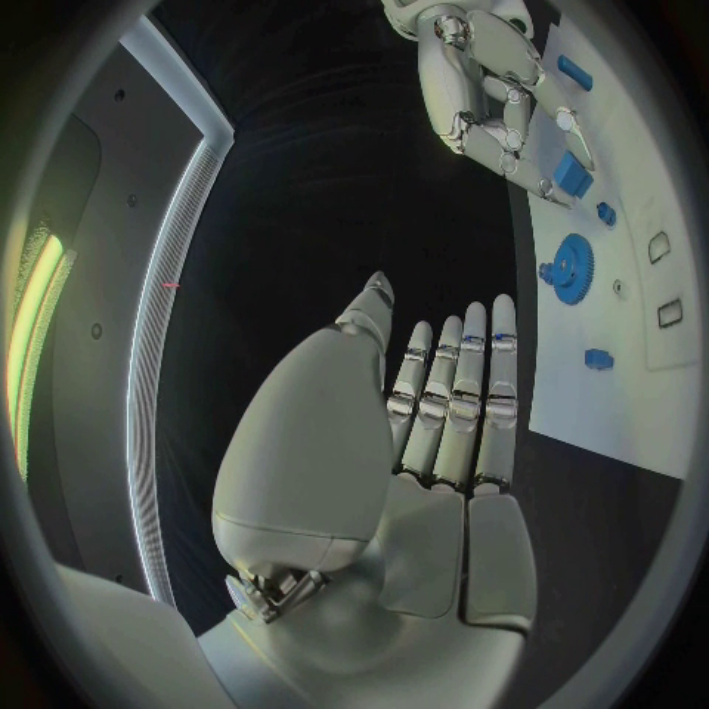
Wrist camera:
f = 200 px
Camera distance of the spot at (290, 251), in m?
0.783 m

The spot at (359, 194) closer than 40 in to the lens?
Yes

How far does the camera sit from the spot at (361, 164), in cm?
76.0 cm

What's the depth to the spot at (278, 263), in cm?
79.0 cm

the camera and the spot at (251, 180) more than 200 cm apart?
No

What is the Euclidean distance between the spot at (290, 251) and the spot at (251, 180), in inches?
23.7 in

